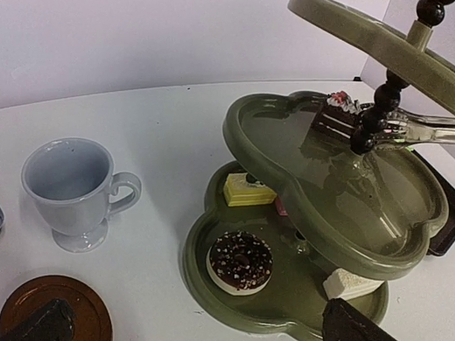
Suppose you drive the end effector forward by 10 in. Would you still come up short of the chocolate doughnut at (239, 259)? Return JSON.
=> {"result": false}
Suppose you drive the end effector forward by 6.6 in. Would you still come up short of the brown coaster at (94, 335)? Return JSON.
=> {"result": false}
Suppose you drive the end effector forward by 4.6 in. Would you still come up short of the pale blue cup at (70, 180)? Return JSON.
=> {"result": true}
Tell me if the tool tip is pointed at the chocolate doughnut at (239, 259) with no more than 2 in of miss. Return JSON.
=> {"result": false}
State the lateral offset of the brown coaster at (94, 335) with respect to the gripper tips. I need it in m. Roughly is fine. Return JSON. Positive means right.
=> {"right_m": -0.09}
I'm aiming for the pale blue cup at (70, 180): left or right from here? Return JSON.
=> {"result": "left"}
